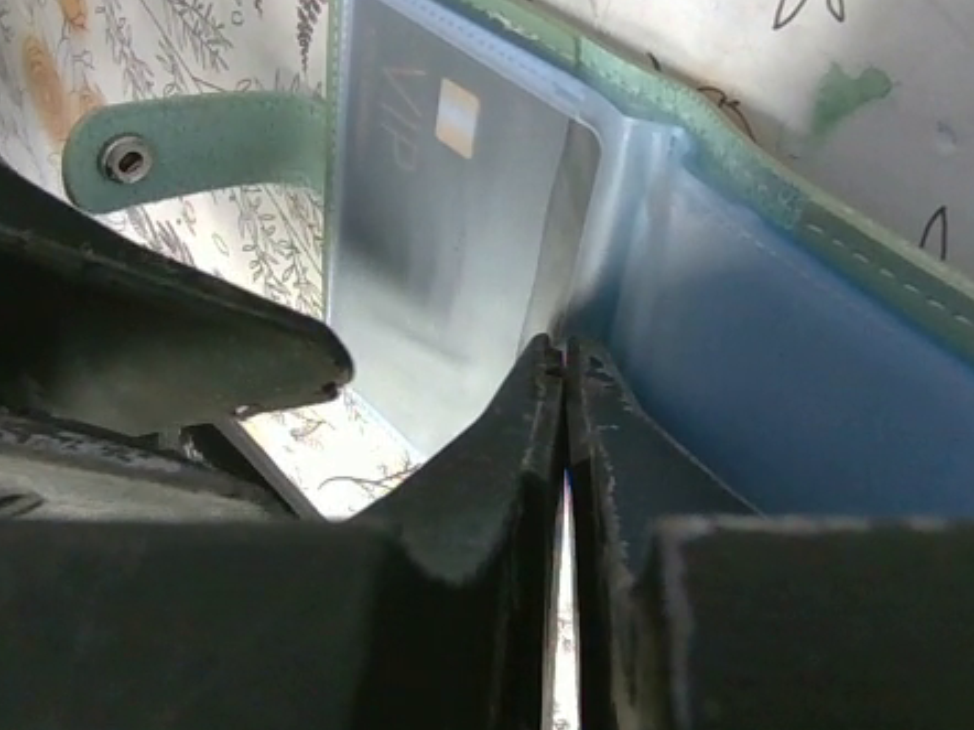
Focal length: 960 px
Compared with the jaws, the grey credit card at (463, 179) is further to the left in the image.
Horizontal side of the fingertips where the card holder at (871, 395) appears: right
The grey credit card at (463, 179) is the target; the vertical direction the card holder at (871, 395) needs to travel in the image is up.
